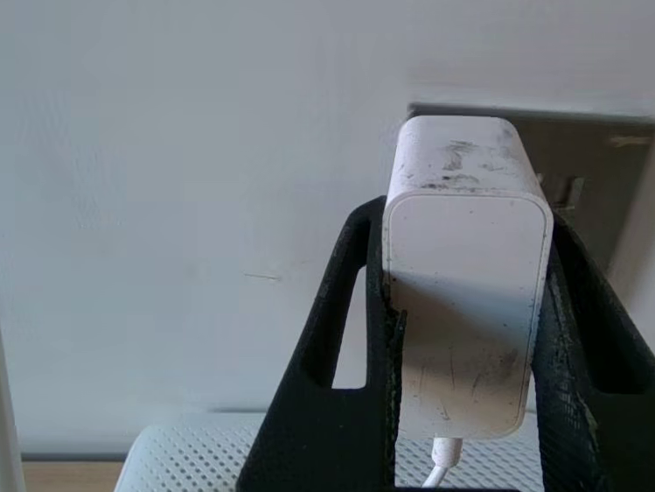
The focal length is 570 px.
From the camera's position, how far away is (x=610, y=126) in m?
0.188

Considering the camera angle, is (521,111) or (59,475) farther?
(59,475)

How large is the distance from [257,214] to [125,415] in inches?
5.21

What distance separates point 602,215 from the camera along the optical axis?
0.210 metres

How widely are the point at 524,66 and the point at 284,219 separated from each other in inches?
4.05

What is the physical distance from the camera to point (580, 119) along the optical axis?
18.8 cm

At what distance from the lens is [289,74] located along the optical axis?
0.627 ft

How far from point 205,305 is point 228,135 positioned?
7.8cm

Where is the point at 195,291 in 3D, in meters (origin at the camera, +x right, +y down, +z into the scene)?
(-0.053, 0.019, 0.242)

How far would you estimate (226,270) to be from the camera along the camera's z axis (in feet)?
0.771

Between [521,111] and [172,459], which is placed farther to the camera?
[172,459]

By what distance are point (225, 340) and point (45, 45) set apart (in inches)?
5.12

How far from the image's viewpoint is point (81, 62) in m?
0.195

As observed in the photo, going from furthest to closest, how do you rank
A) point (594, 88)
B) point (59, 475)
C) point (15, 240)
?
point (59, 475) → point (15, 240) → point (594, 88)

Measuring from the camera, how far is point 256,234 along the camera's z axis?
8.85 inches

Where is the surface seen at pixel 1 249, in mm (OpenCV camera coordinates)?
(-124, 1, 236)

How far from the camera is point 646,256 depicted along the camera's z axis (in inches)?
8.85
